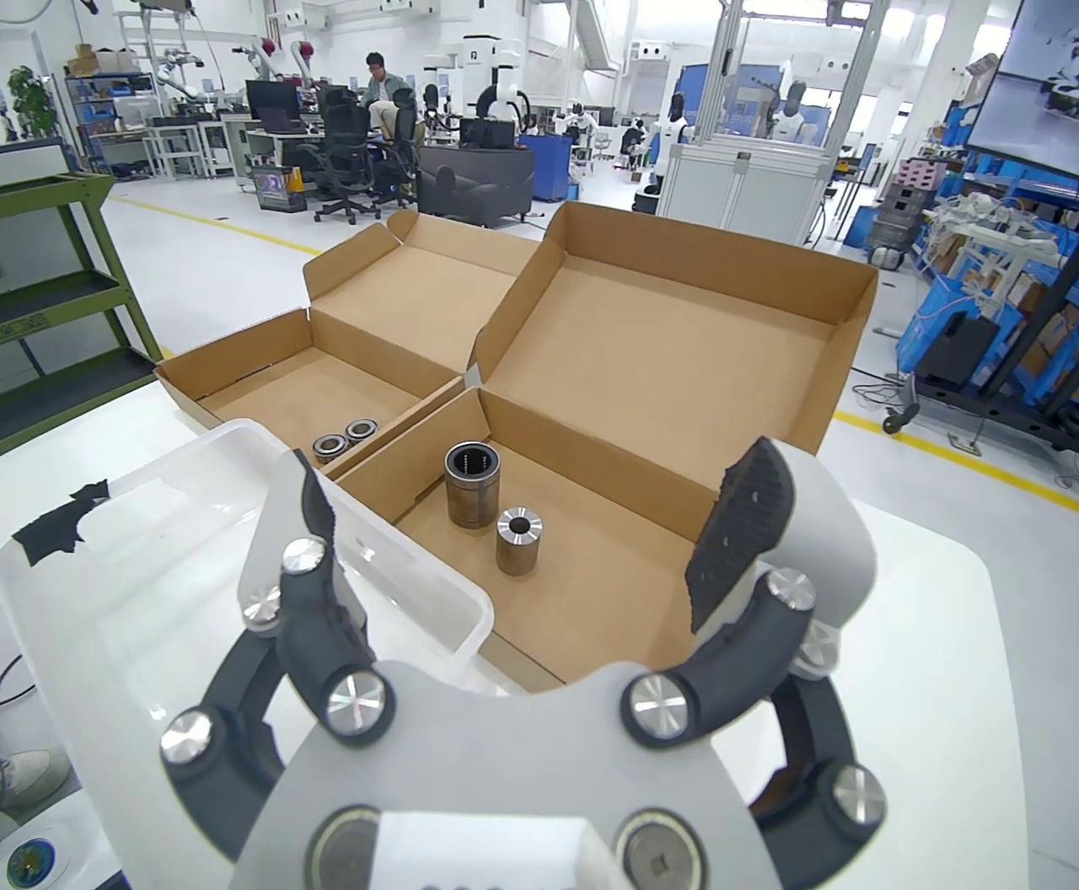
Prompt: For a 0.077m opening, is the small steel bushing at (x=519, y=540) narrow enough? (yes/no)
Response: yes

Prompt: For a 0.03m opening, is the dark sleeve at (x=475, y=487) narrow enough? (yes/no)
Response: no

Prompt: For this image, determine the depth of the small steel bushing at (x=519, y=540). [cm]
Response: 32.8

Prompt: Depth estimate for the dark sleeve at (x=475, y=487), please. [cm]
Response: 35.6

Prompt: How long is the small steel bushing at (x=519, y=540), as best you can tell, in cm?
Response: 6.3

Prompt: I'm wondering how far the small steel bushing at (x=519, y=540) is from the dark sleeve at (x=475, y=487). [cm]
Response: 6.3

